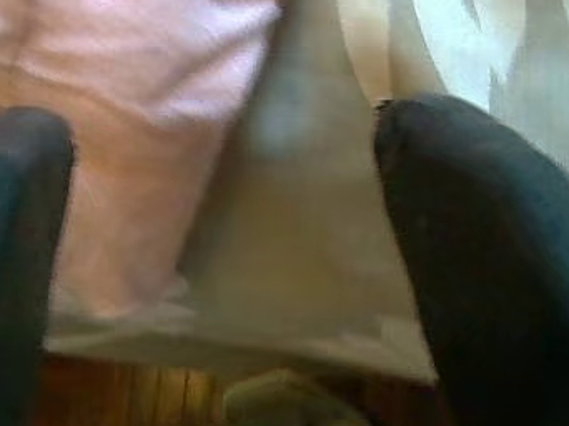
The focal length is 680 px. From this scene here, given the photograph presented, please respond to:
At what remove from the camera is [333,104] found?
0.141 m

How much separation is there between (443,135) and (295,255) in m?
0.079

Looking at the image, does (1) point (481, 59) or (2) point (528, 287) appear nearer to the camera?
(2) point (528, 287)

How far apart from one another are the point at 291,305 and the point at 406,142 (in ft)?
0.271

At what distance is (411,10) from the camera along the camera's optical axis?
13.9cm

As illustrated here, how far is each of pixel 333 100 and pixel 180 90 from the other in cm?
3.5

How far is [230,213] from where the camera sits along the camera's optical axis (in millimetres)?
153

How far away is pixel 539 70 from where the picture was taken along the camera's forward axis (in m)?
0.140

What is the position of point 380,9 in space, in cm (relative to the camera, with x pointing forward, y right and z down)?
(13.9, 2.0, -4.3)

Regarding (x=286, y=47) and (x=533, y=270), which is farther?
(x=286, y=47)

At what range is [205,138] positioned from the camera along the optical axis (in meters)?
0.129

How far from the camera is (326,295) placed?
0.164 metres

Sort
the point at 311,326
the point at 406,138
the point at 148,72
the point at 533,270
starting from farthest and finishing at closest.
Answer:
the point at 311,326
the point at 148,72
the point at 406,138
the point at 533,270

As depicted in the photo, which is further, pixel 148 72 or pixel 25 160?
pixel 148 72

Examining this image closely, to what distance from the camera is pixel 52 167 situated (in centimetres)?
8.2

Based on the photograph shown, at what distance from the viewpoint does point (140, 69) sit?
123mm

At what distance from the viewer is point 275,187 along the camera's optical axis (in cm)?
14.9

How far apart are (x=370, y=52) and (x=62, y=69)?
2.49 inches

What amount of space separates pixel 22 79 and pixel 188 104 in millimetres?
35

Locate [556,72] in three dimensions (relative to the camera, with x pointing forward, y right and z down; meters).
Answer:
(0.140, 0.056, -0.029)

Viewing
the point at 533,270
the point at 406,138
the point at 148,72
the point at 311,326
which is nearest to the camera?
the point at 533,270

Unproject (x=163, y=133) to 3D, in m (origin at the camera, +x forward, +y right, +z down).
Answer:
(0.126, -0.024, -0.015)

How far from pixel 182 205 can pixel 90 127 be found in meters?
0.024
